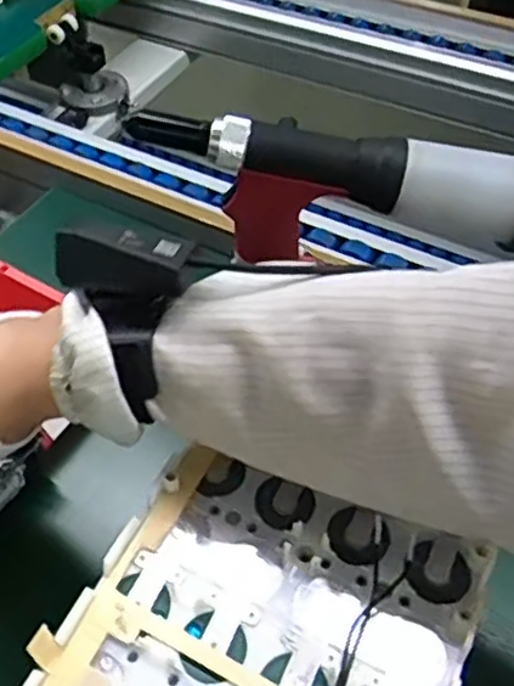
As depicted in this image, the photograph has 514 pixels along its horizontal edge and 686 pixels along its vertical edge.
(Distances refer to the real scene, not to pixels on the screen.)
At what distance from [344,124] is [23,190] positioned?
0.521 metres

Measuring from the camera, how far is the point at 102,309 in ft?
1.221

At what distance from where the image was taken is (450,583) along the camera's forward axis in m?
0.382

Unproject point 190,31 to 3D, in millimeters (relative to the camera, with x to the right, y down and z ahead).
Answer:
(-103, -484, 1108)

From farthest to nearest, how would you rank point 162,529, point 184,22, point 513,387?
point 184,22
point 162,529
point 513,387

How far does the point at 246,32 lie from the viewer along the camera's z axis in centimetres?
106.6

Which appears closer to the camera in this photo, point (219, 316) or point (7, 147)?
point (219, 316)

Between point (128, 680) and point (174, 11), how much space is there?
1009mm

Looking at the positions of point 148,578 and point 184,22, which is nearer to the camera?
point 148,578

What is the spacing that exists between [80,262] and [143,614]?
17.9 cm

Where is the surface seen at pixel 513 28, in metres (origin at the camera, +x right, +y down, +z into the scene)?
(0.341, -0.419, 0.975)

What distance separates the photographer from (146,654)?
359mm

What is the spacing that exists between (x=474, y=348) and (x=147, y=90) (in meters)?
1.038

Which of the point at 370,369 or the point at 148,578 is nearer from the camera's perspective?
the point at 370,369

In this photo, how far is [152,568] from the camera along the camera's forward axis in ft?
1.258

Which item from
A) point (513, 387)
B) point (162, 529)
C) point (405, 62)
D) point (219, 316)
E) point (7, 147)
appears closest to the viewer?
point (513, 387)

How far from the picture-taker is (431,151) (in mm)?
472

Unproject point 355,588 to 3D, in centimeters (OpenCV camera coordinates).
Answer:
(4.9, 12.4, 38.2)

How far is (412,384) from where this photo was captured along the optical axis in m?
0.318

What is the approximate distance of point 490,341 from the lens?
307mm

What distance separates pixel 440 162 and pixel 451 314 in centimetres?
19.4

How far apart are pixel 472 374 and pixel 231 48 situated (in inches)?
36.17

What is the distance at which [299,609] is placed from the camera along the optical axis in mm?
373
